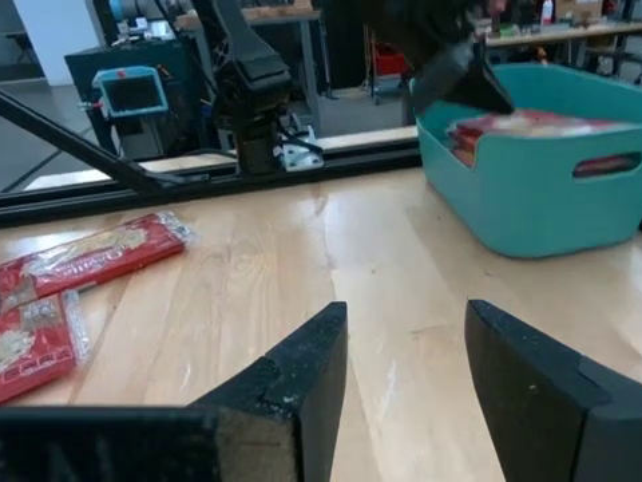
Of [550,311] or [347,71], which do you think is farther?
[347,71]

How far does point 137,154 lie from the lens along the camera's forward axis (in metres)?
2.65

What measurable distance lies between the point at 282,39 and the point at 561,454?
283.1 cm

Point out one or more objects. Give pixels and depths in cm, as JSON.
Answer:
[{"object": "basket", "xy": [562, 176], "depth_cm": 31.1}]

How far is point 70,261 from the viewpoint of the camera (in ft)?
1.44

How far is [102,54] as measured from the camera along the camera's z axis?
2375 mm

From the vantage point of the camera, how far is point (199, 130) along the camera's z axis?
2.79m

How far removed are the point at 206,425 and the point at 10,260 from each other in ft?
1.71

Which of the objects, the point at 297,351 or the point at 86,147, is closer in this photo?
the point at 297,351

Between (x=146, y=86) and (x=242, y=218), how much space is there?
2.19 meters

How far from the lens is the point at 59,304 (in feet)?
1.26

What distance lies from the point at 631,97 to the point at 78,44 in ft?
17.09

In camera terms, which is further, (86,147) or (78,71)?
(78,71)

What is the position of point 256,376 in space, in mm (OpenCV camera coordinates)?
(-10, 21, 67)

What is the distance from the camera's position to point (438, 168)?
1.501 feet

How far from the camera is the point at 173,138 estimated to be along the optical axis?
265.9 cm

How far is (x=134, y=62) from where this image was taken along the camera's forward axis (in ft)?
7.93

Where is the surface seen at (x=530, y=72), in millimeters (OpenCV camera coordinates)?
(256, -205, 503)
